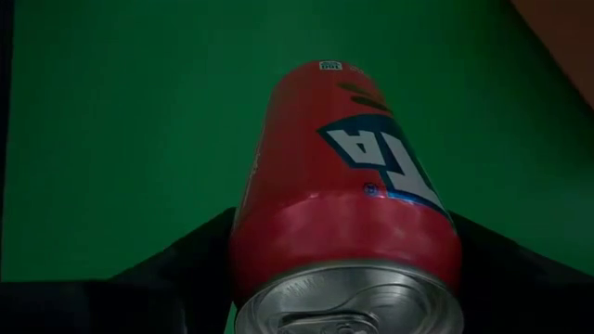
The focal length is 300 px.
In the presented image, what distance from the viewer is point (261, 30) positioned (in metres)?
0.251

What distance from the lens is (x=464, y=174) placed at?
0.254 metres

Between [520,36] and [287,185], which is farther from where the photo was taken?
[520,36]

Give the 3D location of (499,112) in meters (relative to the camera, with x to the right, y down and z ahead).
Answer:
(0.167, -0.046, 0.248)

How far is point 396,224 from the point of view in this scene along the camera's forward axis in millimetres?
68

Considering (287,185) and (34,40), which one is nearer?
(287,185)

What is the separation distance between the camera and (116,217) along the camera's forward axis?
0.890 ft

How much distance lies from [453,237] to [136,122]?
0.266 metres

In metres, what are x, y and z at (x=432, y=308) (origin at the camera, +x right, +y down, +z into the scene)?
(0.032, 0.034, 0.072)

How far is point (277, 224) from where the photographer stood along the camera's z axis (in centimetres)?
7.0

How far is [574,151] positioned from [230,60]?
0.297m

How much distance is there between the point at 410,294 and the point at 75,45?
0.320m

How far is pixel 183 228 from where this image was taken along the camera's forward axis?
0.270 m

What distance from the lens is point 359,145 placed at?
84 millimetres

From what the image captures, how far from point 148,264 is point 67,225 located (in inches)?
10.94

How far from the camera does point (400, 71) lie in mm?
249

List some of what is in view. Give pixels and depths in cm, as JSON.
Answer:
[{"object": "red soda can", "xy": [348, 176], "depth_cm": 7.3}]
